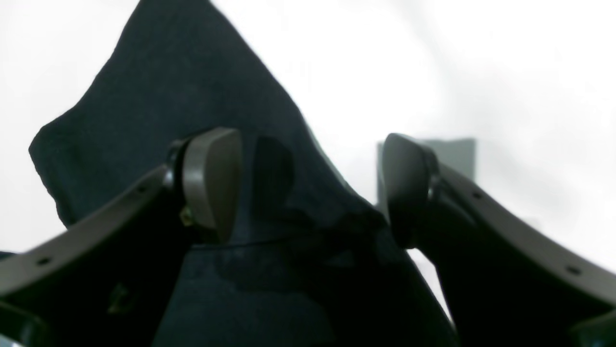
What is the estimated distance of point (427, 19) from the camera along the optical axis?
0.128m

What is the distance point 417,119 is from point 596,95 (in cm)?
7.4

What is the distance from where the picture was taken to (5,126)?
21.4 centimetres

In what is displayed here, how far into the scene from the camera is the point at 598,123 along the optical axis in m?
0.115

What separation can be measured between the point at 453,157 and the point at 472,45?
5.4cm

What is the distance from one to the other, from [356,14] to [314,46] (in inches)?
1.04

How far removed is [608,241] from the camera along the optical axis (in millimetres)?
118

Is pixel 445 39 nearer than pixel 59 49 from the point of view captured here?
Yes

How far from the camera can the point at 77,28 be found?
190 millimetres

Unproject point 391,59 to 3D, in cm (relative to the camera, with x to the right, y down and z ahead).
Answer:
(4.2, -5.9, 13.6)

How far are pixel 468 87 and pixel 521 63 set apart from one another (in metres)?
0.023

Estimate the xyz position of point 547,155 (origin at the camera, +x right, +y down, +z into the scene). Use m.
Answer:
(0.112, -0.008, 0.122)

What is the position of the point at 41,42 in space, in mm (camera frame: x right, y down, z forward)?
(-206, -102, 199)

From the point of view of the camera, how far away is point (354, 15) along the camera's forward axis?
137mm

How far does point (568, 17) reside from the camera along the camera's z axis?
113 mm

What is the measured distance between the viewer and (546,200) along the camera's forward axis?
0.407 feet

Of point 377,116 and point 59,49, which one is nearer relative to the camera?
point 377,116

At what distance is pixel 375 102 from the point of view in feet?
0.461

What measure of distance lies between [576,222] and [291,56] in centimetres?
16.4

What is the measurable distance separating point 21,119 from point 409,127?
29.5cm
